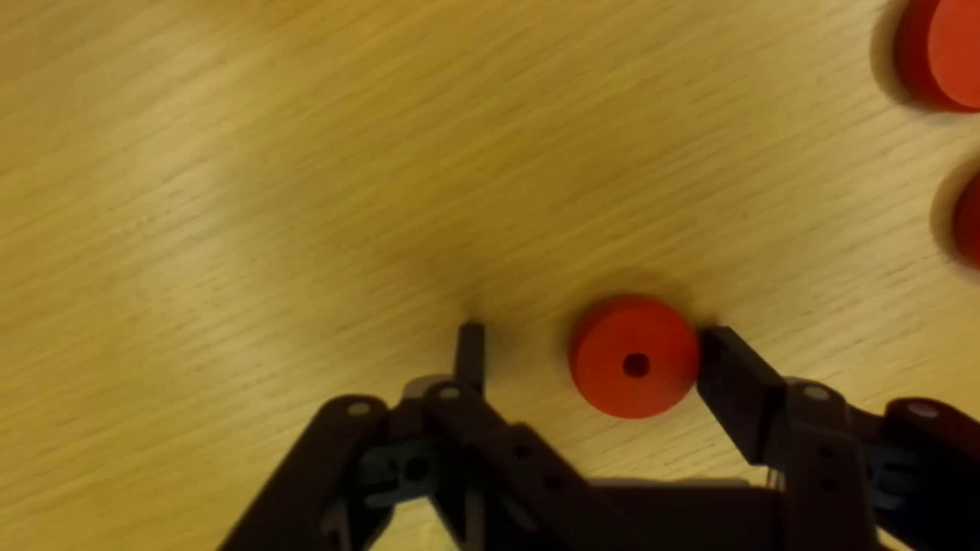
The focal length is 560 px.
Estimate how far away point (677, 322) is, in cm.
15.4
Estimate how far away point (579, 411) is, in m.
0.174
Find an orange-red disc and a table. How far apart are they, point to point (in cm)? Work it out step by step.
Orange-red disc: at (633, 337), depth ~ 15.5 cm
Table: at (230, 190), depth ~ 15.1 cm
Gap in the image plane ~ 11.6 cm
Depth gap = 15.5 - 15.1 = 0.4 cm
Straight-line distance = sqrt(gap in the image plane**2 + depth gap**2) = sqrt(11.6**2 + 0.4**2) = 11.6 cm
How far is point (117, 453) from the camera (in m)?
0.177
